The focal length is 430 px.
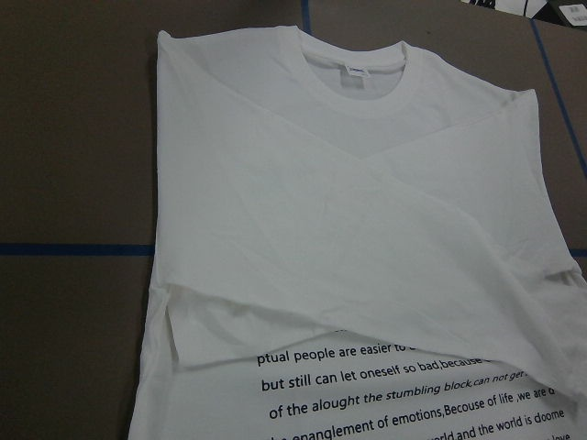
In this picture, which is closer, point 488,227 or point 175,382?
point 175,382

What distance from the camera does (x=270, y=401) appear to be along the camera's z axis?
35.3cm

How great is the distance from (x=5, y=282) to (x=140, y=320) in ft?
0.344

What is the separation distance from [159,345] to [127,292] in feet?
0.167

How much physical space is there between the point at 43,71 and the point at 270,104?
21.9cm

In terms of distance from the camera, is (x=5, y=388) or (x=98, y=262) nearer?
(x=5, y=388)

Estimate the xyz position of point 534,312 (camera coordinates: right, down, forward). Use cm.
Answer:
(25.5, 9.5, 45.1)

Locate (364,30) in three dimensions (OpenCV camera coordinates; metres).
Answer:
(0.092, -0.250, 0.555)

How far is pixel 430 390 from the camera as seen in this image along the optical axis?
0.398 metres

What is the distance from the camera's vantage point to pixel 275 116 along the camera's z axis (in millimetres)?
460

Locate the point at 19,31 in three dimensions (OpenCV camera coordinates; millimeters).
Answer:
(-263, -183, 406)

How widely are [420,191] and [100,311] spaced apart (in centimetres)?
34.4

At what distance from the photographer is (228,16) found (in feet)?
1.619

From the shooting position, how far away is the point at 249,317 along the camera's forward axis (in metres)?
0.369

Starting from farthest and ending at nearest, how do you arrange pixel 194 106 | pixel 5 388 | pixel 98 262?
1. pixel 194 106
2. pixel 98 262
3. pixel 5 388

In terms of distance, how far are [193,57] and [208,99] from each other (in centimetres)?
5.5

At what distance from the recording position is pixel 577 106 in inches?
25.25

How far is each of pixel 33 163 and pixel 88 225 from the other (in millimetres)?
73

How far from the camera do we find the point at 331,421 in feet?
1.189

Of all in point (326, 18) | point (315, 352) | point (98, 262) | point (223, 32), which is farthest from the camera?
point (326, 18)

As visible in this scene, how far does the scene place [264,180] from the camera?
426 millimetres

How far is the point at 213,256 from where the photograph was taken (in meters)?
0.378

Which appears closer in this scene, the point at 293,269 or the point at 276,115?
the point at 293,269
